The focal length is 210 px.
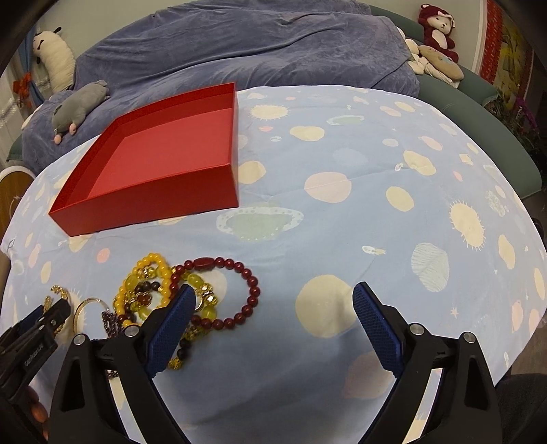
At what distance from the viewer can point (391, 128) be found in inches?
10.93

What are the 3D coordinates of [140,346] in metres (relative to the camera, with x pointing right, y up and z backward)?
(-0.052, -0.045, -0.060)

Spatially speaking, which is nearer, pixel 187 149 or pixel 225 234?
pixel 225 234

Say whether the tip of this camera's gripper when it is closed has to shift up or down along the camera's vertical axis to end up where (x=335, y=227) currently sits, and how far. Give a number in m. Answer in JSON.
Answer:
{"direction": "up", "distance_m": 0.038}

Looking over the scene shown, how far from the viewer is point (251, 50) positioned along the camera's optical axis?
0.828m

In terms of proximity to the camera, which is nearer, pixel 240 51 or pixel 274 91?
pixel 274 91

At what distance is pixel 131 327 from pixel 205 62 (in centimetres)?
125.2

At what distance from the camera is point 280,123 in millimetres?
279

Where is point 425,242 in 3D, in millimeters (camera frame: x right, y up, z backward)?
(138, -12, -160)

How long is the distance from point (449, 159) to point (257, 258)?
0.327 meters

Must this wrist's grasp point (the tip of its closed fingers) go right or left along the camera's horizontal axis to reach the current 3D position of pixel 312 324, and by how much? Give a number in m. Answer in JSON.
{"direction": "right", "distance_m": 0.024}

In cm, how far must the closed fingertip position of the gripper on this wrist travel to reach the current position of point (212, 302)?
4.8

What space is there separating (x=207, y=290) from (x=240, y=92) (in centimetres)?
40.2

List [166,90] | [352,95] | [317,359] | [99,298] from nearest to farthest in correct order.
[317,359]
[99,298]
[352,95]
[166,90]

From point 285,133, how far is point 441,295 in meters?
0.257

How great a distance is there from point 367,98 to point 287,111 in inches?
7.91

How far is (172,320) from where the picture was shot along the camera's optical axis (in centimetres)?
8.2

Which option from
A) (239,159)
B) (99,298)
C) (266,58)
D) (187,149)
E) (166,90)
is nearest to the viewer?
(99,298)

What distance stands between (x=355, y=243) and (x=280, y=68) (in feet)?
2.797

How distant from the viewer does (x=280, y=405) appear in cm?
9.9

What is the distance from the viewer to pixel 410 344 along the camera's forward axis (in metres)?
0.060

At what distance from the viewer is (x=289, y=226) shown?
17.6 cm

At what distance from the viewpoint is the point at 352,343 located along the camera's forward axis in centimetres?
12.1

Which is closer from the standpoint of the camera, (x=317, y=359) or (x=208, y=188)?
(x=317, y=359)

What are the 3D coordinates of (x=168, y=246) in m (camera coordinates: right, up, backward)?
(-0.094, -0.015, -0.169)

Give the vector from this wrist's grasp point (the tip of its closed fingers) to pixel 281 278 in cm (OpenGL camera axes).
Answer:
(0.4, 0.1, -2.2)

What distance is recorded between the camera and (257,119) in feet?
0.949
